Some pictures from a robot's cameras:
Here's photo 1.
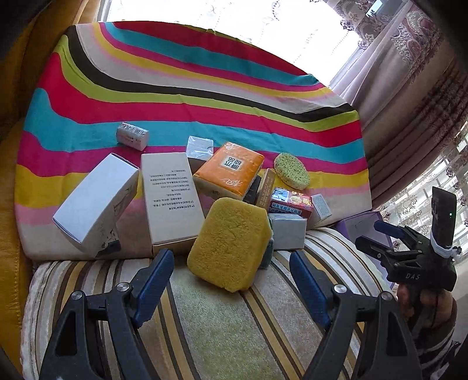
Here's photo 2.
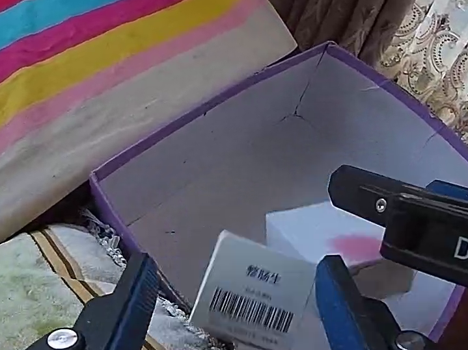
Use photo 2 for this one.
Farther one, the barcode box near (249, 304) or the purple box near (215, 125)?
the purple box
